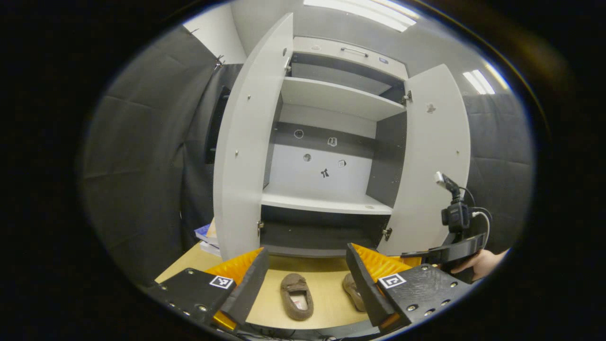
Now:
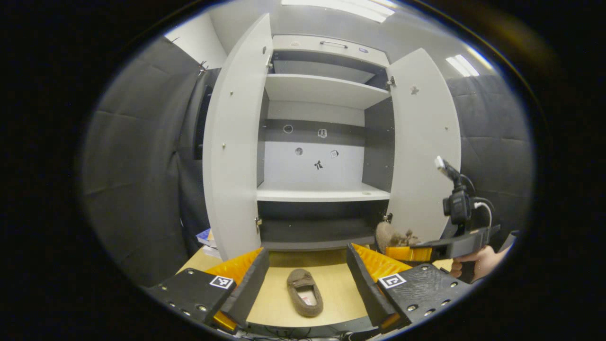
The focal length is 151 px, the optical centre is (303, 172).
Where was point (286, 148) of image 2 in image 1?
[295, 153]
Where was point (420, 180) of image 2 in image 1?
[424, 199]
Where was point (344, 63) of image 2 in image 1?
[363, 72]
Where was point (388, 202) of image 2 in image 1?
[390, 218]
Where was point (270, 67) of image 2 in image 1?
[288, 69]
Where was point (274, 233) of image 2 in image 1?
[274, 237]
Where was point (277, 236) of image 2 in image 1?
[277, 240]
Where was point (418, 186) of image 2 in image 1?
[421, 205]
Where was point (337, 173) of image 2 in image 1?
[342, 182]
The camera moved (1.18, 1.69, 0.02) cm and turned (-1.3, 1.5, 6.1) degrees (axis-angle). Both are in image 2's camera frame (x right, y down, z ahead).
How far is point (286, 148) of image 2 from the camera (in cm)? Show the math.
In image 1: (295, 153)
Lens distortion: small
Corrected for the turn = (295, 153) rotated by (1.3, -1.5, -6.1) degrees = (289, 151)
Shift in x = 289 − 286 = 3 px, too small to triangulate
Depth ≈ 68.8 cm
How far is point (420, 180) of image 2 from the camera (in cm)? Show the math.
In image 1: (424, 199)
Lens distortion: too large to triangulate
Depth ≈ 34.1 cm
